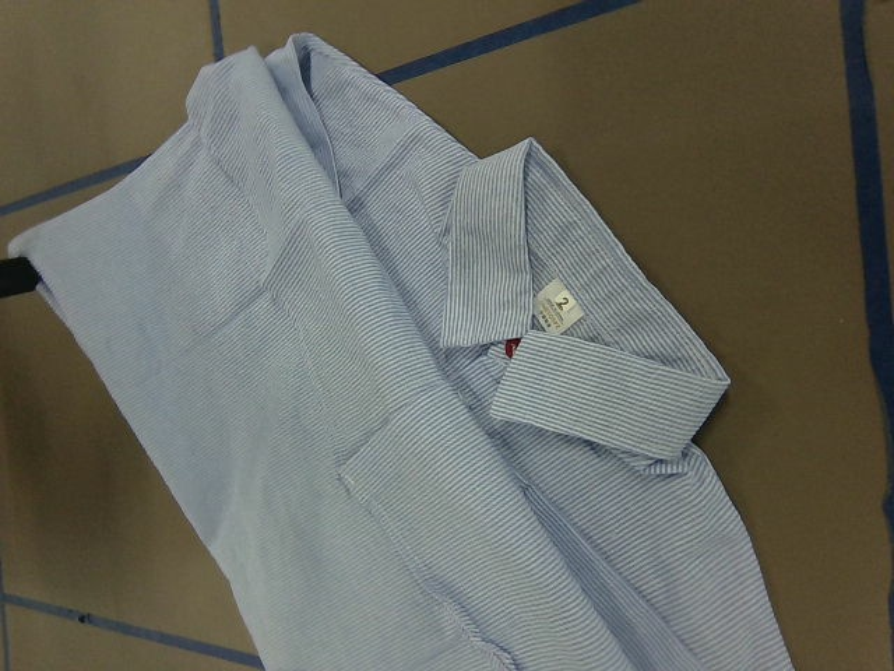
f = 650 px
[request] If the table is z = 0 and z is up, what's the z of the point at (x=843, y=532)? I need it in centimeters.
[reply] 0.0 cm.
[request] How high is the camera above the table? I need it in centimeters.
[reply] 33.4 cm.
